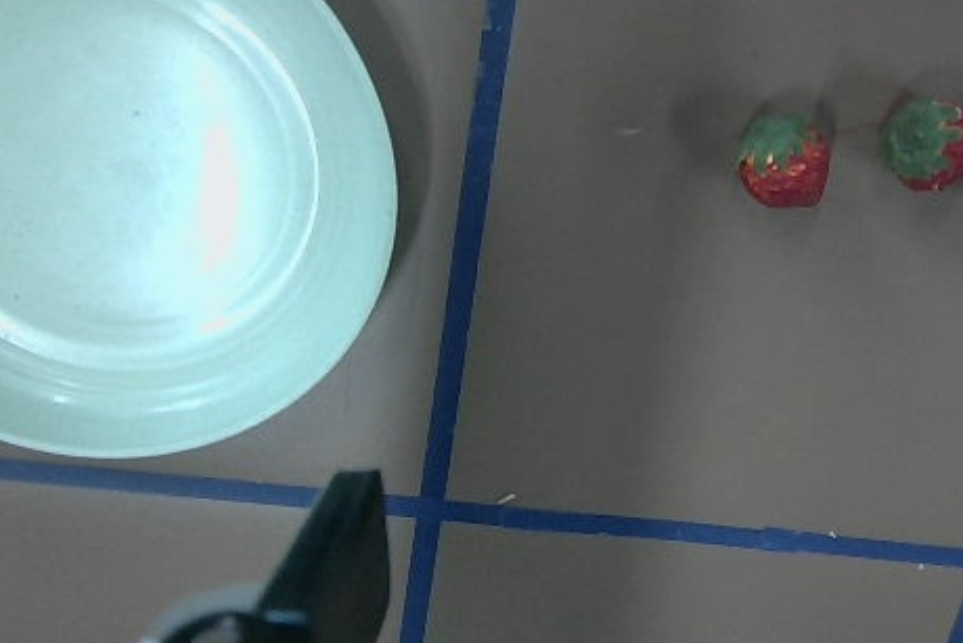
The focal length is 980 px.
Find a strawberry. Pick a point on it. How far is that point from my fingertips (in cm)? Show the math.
Where the fingertips would meet: pixel (677, 490), depth ≈ 15.9 cm
Strawberry: pixel (784, 162), depth ≈ 32.6 cm
Ahead = object depth - fingertip depth = 32.6 - 15.9 = 16.7 cm
Right of the fingertips ≈ 4.7 cm
Down from the fingertips ≈ -6.9 cm
Total distance = √(ahead² + right² + down²) = √(16.7² + 4.7² + (-6.9)²) = 18.7 cm
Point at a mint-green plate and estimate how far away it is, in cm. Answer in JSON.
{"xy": [160, 166], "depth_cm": 33.3}
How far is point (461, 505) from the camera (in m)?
0.392
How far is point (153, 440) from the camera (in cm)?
34.6
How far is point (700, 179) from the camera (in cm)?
35.3
